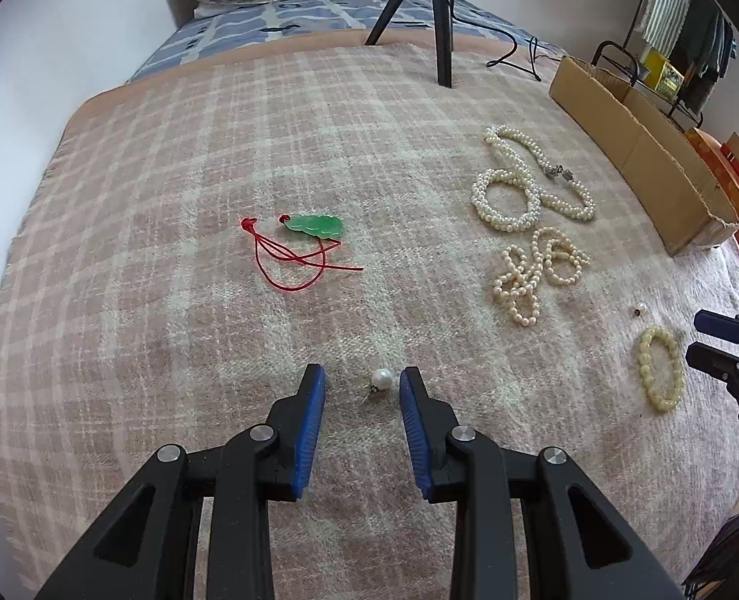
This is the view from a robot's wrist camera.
Query: the depth at point x=523, y=101?
Result: 25.3 cm.
Query: the depth at point x=149, y=415?
Result: 11.1 cm.
Query: Estimate the camera's range to the white pearl earring at x=381, y=379.
Result: 12.5 cm.
Query: If I'm looking through this camera, how far away is point x=261, y=336?
Result: 13.2 cm.
Query: Say which is more distant from the camera: point x=136, y=393 or point x=484, y=81.
Result: Point x=484, y=81.
Query: How far into the scene is point x=344, y=419, counting from the camera?
Result: 12.0 cm.
Query: How far away from the viewer does point x=416, y=503 sit?
Result: 10.7 cm.
